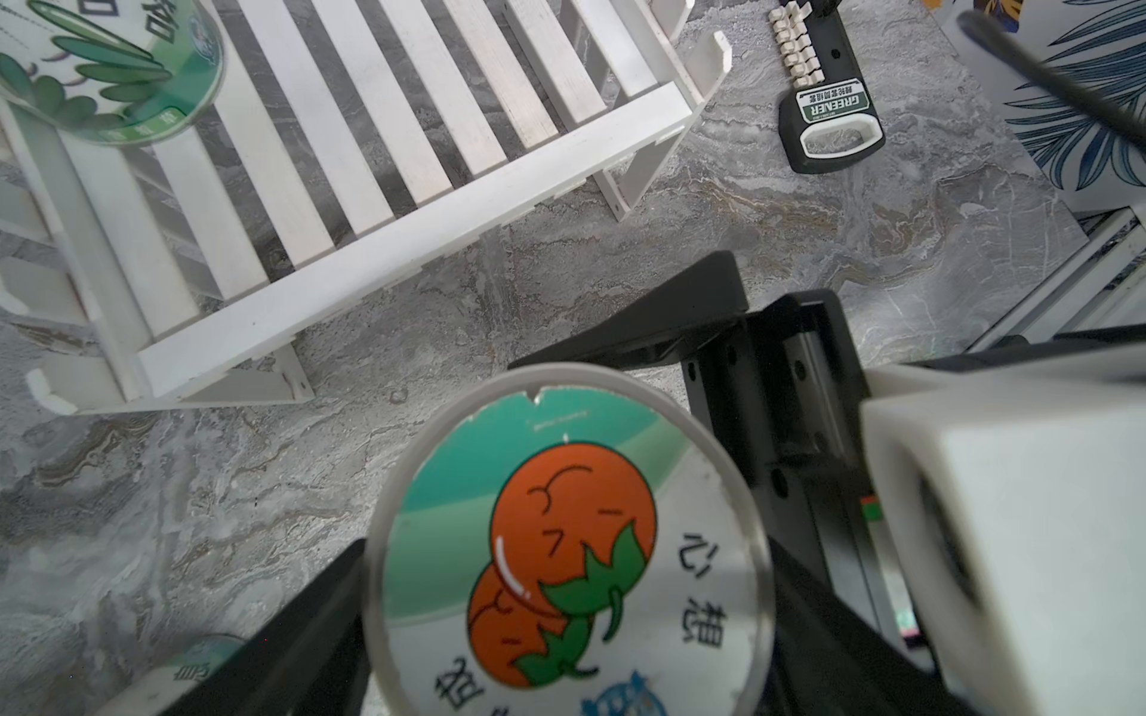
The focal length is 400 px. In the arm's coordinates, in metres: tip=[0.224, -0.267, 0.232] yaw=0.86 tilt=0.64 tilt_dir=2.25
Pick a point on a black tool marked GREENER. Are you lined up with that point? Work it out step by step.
Black tool marked GREENER: pixel (831, 117)
Spot straight below the gripper: (564, 562)
Offset right in the picture ≈ 0.278 m
Offset up in the picture ≈ 0.280 m
Picture right, in the arm's axes = (cos(yaw), sin(yaw)) = (cos(0.86), sin(0.86)) = (0.652, 0.758)
Picture up, in the arm's axes = (-sin(yaw), cos(yaw)) = (-0.758, 0.652)
Move = offset right · picture right + offset up · picture up = 0.278 · (0.652, 0.758) + 0.280 · (-0.758, 0.652) = (-0.031, 0.393) m
Goal = tip + move = (0.224, -0.267) + (-0.031, 0.393) = (0.193, 0.126) m
Length of the move = √((-0.031)² + 0.393²) = 0.394 m
Lined up (within 0.02 m)? 0.394 ≥ 0.02, so no
